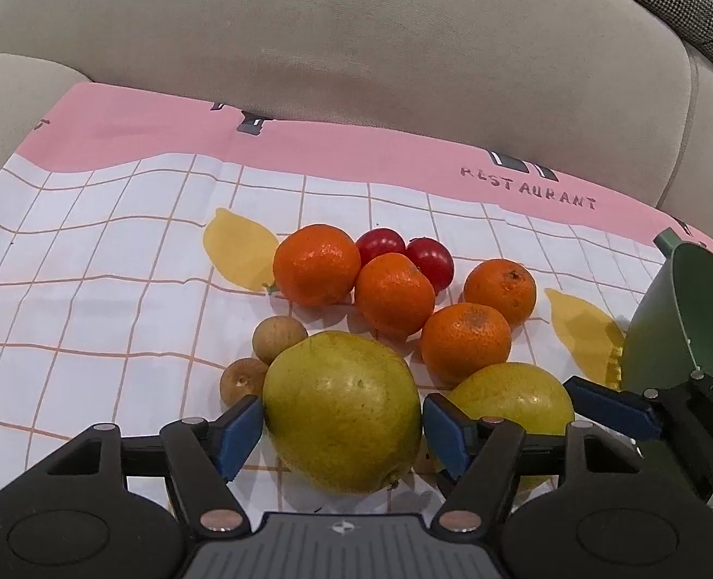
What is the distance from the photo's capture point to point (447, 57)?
1.212 feet

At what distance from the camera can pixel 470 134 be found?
41.5 cm

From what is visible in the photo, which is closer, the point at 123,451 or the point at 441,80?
the point at 123,451

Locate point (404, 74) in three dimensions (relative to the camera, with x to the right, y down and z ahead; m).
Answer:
(0.051, -0.222, 0.378)

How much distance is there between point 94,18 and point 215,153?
0.883 feet

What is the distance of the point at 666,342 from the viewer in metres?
0.173

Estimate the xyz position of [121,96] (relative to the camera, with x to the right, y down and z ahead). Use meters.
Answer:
(-0.243, -0.206, 0.340)

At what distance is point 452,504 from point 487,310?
0.471ft

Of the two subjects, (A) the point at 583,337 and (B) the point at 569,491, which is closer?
(B) the point at 569,491

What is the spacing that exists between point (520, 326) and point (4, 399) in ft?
1.048

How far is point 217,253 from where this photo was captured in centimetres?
23.5

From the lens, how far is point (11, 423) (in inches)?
5.95

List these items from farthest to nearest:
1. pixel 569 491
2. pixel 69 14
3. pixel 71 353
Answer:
pixel 69 14, pixel 71 353, pixel 569 491

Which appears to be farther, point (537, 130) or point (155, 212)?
point (537, 130)

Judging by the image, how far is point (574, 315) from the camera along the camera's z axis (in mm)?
268

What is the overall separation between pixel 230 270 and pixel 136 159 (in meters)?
0.153

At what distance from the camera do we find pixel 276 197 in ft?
0.935

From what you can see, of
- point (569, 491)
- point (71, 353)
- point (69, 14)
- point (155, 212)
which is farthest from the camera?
point (69, 14)

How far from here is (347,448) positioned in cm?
12.8

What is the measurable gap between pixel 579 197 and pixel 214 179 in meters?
0.363

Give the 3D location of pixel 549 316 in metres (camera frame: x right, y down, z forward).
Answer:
(0.134, 0.018, 0.260)

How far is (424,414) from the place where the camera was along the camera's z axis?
139 mm

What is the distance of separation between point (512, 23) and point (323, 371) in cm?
42.5
